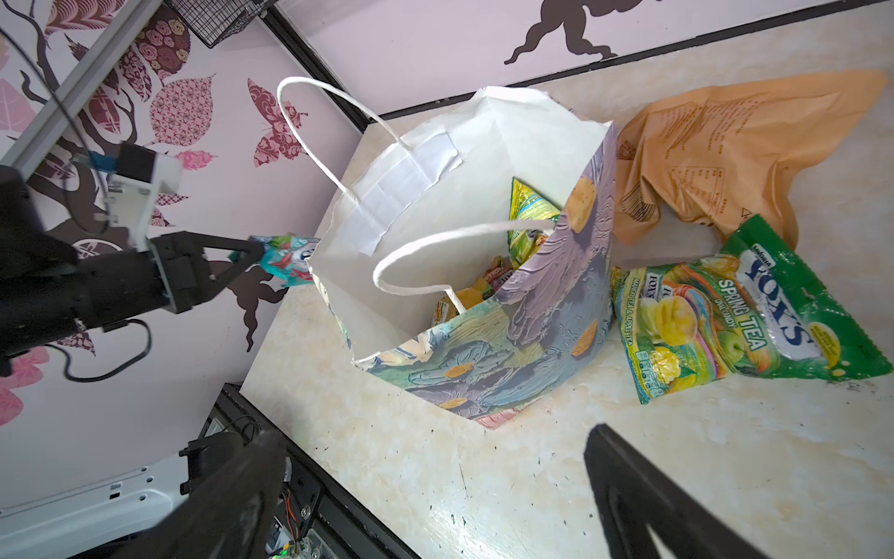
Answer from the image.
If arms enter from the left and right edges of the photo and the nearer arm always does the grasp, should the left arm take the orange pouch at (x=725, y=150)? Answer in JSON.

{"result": "no"}

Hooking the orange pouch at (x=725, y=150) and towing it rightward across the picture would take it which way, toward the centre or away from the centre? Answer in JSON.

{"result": "away from the centre"}

